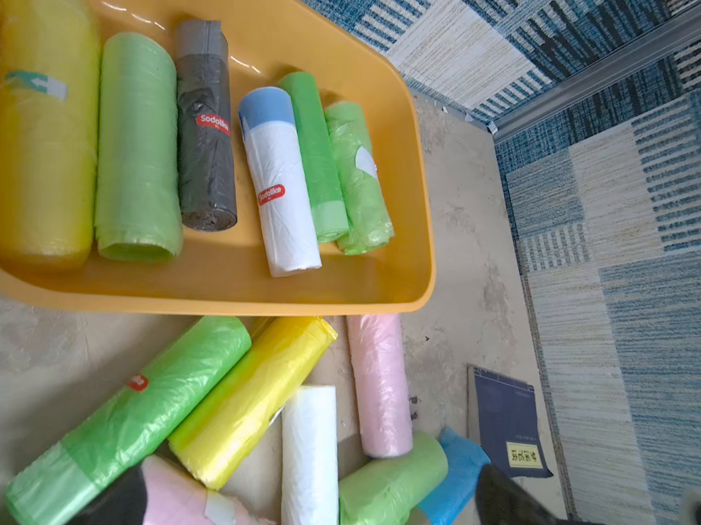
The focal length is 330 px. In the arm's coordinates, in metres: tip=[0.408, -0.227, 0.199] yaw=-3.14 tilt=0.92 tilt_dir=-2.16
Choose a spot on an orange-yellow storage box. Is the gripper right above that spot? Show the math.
Orange-yellow storage box: at (214, 303)
Where the gripper would land: (177, 426)
Offset right in the image: about 0.003 m
Offset up in the image: about 0.066 m
Image right, in the arm's axes = (cos(yaw), sin(yaw)) = (cos(-3.14), sin(-3.14)) = (-1.000, -0.002)
Image up, in the arm's axes = (-sin(yaw), cos(yaw)) = (0.002, -1.000)
Move = offset right * image right + offset up * image up = 0.003 * (-1.000, -0.002) + 0.066 * (0.002, -1.000) = (-0.003, -0.066) m
Goal = tip + move = (0.408, -0.227) + (-0.003, -0.066) = (0.405, -0.293) m
Length of the move = sqrt((-0.003)^2 + (-0.066)^2) = 0.066 m
Lined up (within 0.02 m)? 0.066 >= 0.02, so no
